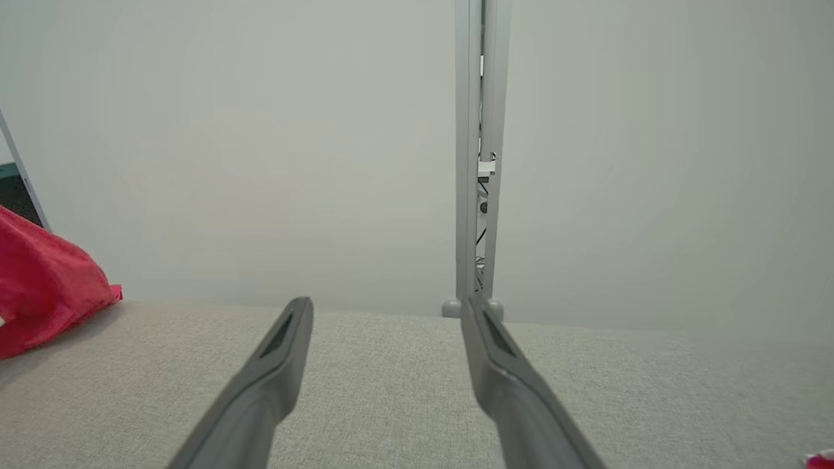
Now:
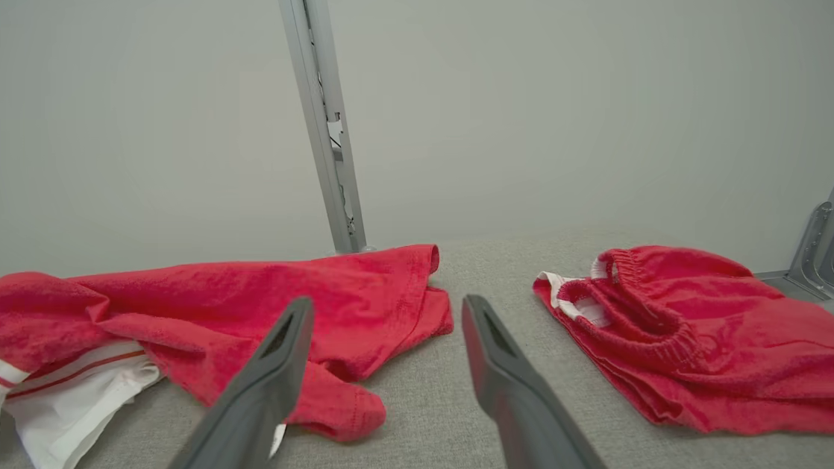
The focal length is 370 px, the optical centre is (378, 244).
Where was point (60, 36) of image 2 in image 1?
[228, 42]
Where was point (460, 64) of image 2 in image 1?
[657, 113]
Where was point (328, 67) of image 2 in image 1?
[491, 100]
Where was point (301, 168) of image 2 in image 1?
[435, 204]
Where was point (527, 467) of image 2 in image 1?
on the gripper
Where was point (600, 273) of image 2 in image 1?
out of view
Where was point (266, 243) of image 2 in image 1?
[381, 275]
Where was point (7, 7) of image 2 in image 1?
[186, 9]
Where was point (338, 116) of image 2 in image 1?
[492, 157]
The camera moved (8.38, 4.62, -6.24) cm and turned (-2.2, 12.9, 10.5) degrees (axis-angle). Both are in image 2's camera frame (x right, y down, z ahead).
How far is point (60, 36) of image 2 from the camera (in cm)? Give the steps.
Same point in image 1: (228, 42)
Lens distortion: too large to triangulate
Depth: about 57.2 cm
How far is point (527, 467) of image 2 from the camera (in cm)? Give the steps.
Same point in image 1: it moves with the camera, so can't triangulate
Depth: about 6.4 cm
